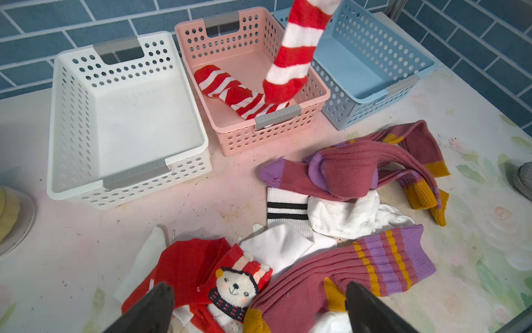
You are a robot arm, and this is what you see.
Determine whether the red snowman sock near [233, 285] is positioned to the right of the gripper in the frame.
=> no
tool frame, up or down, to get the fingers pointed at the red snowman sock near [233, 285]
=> You'd move down.
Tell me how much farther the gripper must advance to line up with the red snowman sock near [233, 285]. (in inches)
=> 4 inches more.
